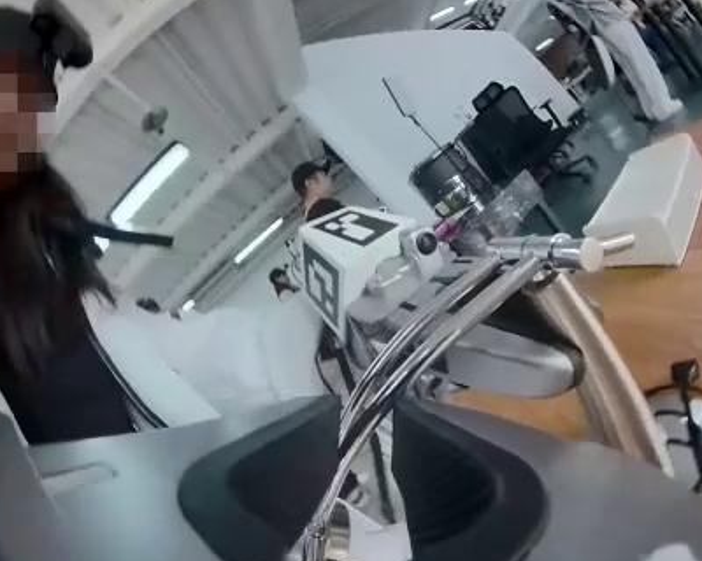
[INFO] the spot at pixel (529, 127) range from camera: 192.9 cm
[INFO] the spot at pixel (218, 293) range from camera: 474.3 cm
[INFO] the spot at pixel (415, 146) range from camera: 265.8 cm
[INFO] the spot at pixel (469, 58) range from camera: 286.6 cm
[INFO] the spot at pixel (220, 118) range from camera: 217.6 cm
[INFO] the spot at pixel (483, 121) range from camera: 212.1 cm
